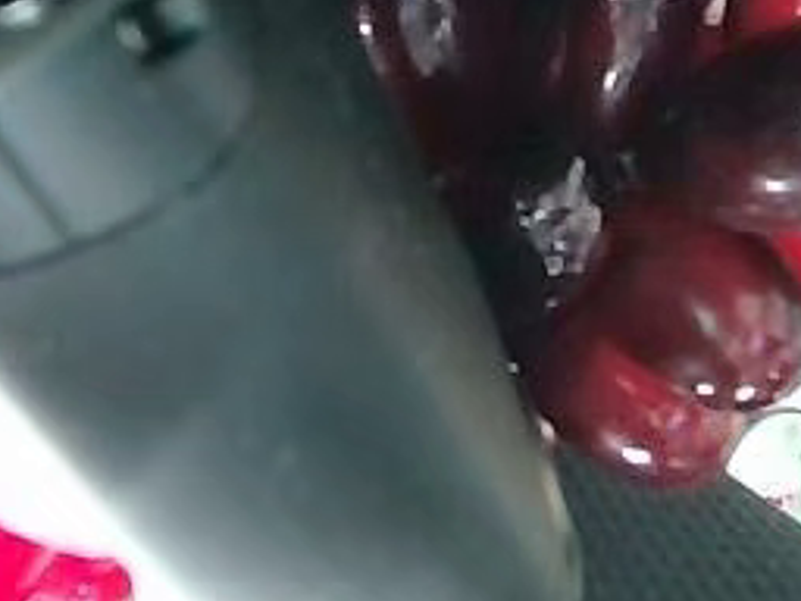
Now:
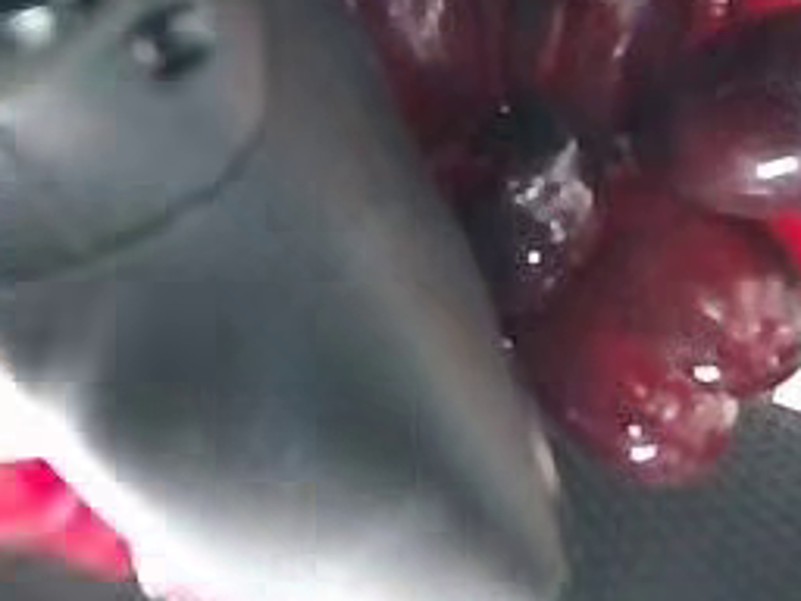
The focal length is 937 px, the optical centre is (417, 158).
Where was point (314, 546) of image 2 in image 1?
moved
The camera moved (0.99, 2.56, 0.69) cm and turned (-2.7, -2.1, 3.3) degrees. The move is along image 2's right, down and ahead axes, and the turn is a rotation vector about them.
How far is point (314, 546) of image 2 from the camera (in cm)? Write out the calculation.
In image 1: it moved, so can't triangulate
Depth by eye ≈ 7.1 cm
